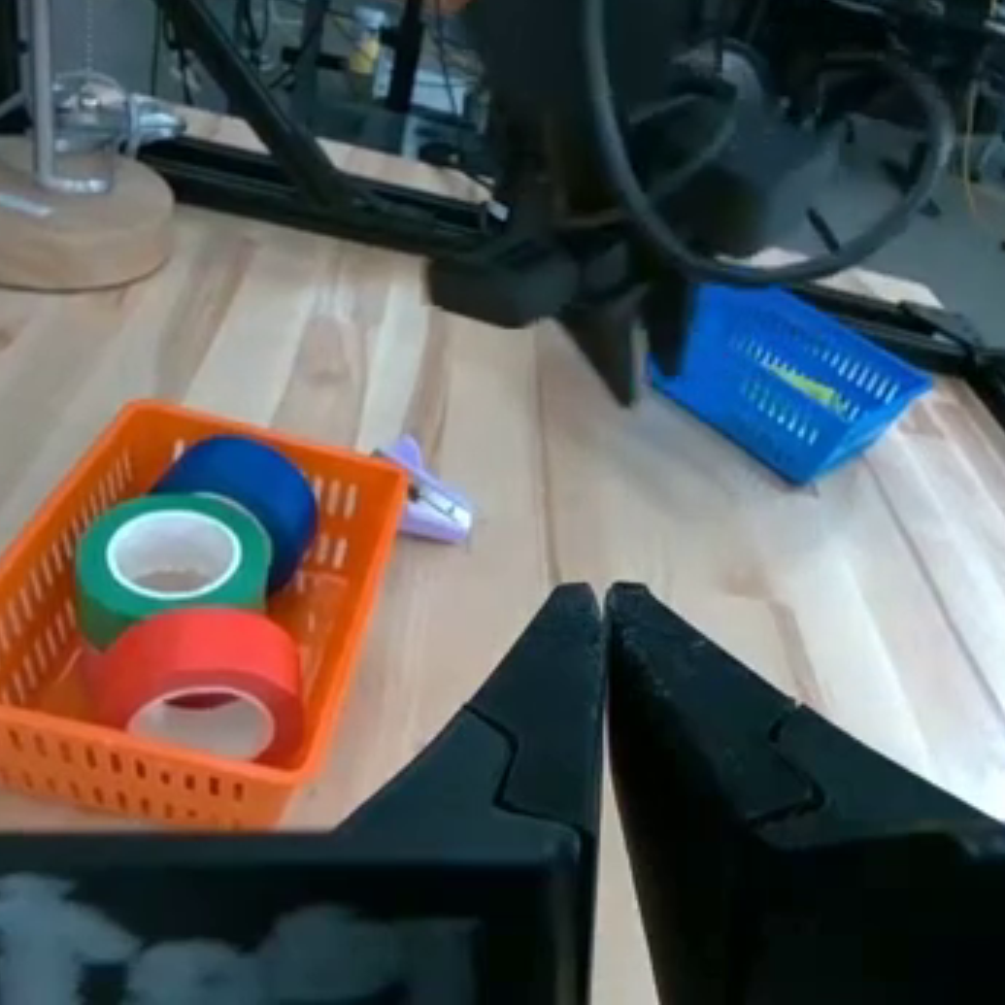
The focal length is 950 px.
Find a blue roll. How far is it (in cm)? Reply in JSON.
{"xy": [249, 493], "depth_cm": 34.2}
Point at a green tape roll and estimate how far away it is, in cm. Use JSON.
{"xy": [176, 563], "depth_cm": 31.8}
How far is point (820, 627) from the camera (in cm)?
45.2
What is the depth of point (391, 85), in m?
2.833
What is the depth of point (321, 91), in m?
2.843
